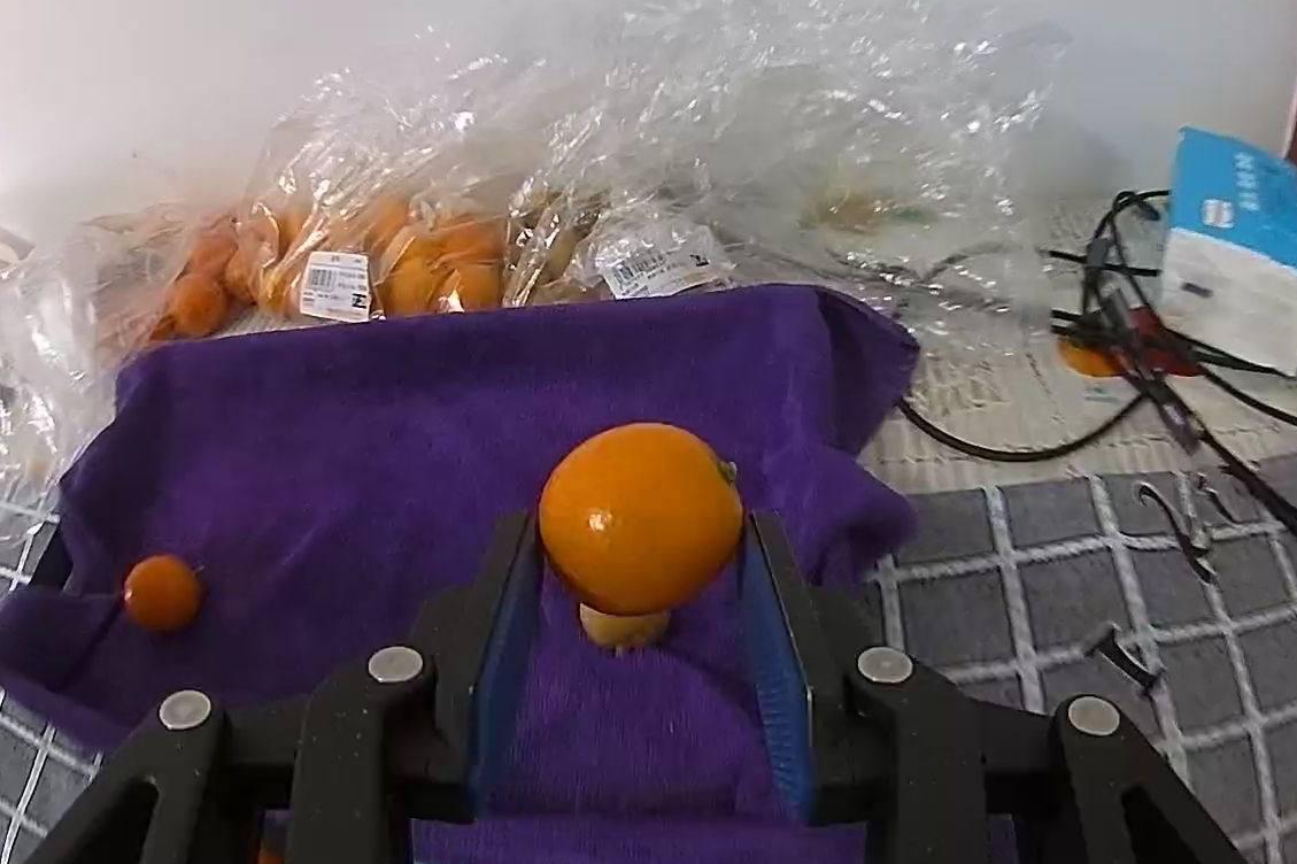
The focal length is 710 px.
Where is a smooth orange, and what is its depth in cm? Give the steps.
Position in the image: (640, 531)
Edges: (569, 587), (708, 448)
Size in the image = √((708 − 569)² + (587 − 448)²) = 197 px
Physical size ≈ 3.1 cm
Depth = focal length × physical size / size in the image = 710 × 3.1 / 197 = 11.2 cm
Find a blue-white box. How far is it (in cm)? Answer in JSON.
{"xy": [1241, 249], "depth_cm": 22.7}
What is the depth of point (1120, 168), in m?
0.363
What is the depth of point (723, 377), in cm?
27.7
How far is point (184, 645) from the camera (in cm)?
22.3
